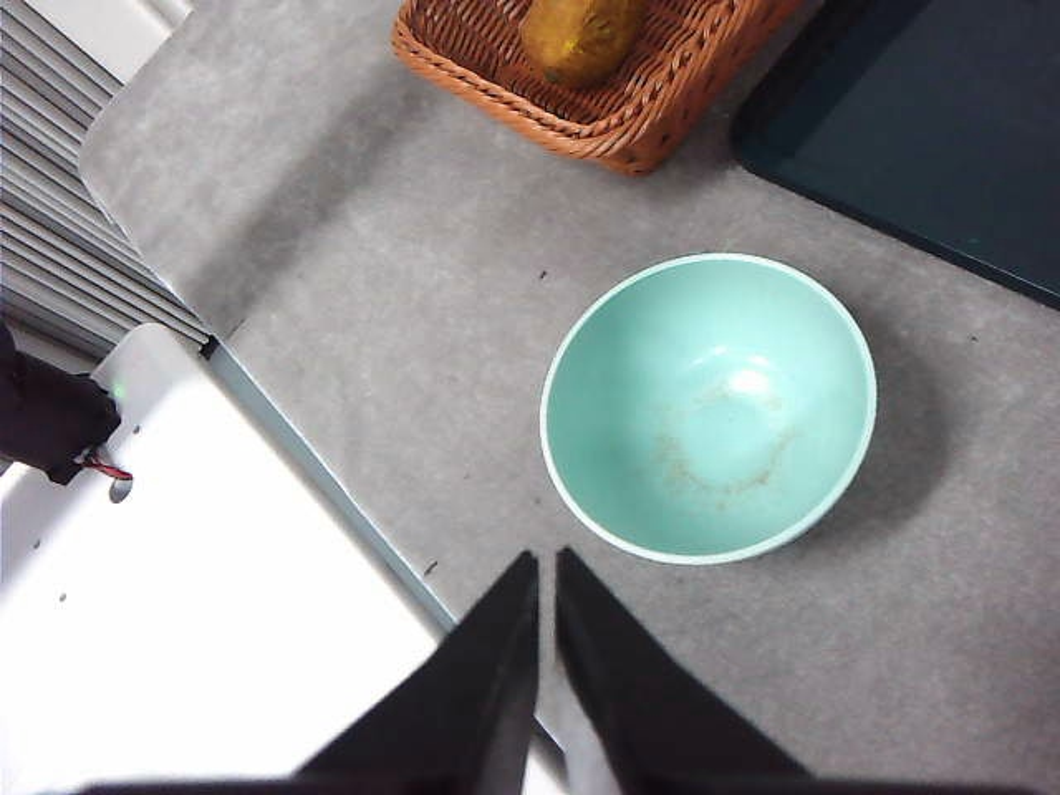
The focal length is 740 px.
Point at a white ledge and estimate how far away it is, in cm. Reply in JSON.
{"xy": [216, 597], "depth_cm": 38.9}
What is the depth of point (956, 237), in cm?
30.3
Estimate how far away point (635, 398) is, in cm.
32.3
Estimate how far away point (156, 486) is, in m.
0.437
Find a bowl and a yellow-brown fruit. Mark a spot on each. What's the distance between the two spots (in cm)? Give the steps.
Bowl: at (708, 406), depth ≈ 32.2 cm
Yellow-brown fruit: at (578, 32), depth ≈ 38.0 cm
Difference in the image plane ≈ 19.6 cm
Depth difference = 38.0 - 32.2 = 5.8 cm
Total distance = √(difference in the image plane² + depth difference²) = √(19.6² + 5.8²) = 20.4 cm
